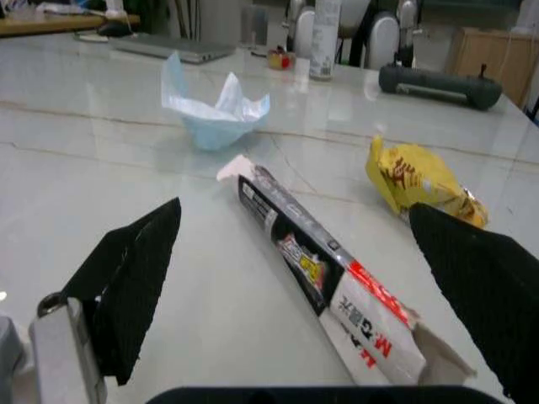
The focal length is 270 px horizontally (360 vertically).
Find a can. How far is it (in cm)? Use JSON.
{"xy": [317, 71], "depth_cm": 60.0}
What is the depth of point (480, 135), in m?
0.42
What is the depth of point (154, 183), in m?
0.28
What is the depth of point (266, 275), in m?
0.20
